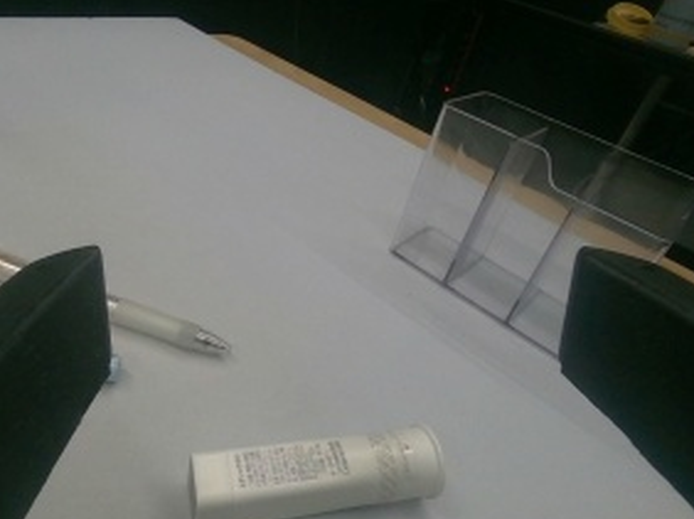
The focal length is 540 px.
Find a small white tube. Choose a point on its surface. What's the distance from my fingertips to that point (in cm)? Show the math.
Where the fingertips would meet: at (320, 277), depth ≈ 11.2 cm
Small white tube: at (316, 473), depth ≈ 17.9 cm
Forward = object depth − fingertip depth = 17.9 − 11.2 = 6.7 cm
Right of the fingertips ≈ 0.4 cm
Down from the fingertips ≈ 7.1 cm
Distance = √(forward² + right² + down²) = √(6.7² + 0.4² + 7.1²) = 9.8 cm
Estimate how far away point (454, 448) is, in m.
0.23
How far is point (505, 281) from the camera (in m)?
0.30
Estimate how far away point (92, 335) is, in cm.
8.4
